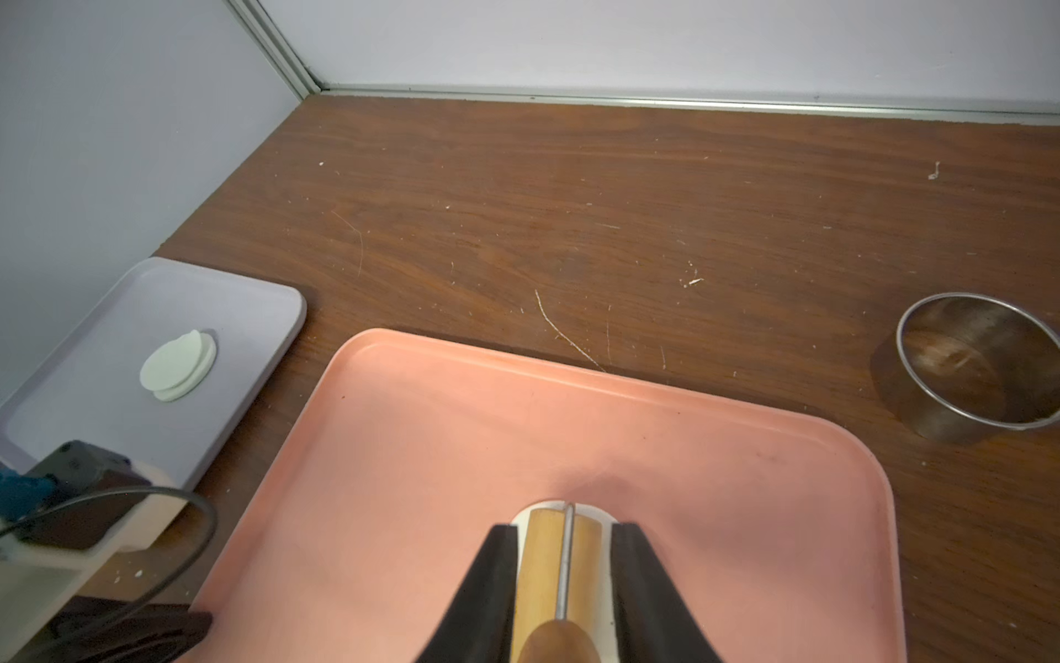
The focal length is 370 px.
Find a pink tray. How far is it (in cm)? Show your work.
Pixel: (457, 458)
Edges: (255, 495), (891, 495)
Span in pixels = 891 - 255 = 636 px
Actual span: about 41.7 cm
Distance from the camera = focal length * actual span / span in pixels = 370 * 41.7 / 636 = 24.3 cm
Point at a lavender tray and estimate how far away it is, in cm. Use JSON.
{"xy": [252, 321], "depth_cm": 39.1}
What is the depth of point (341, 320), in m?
0.367
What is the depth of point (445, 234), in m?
0.398
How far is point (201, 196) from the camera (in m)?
0.552
